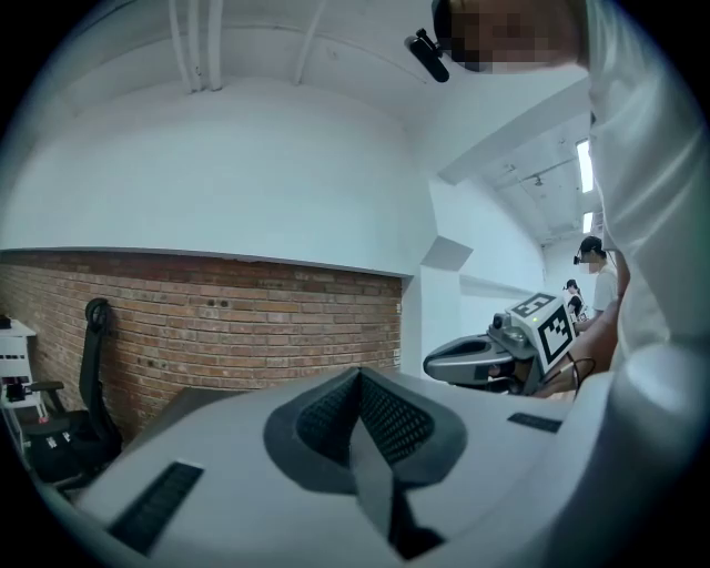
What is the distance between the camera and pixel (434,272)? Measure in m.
approx. 1.019 metres
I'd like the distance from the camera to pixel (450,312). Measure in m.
approx. 1.039 metres
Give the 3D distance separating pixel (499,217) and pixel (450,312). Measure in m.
approx. 2.007 metres
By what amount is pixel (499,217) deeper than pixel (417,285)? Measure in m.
approx. 0.886 metres
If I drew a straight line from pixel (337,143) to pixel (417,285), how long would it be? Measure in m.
approx. 1.094 metres
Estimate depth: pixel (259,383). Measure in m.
approx. 0.720 metres
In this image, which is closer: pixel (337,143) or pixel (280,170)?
pixel (280,170)
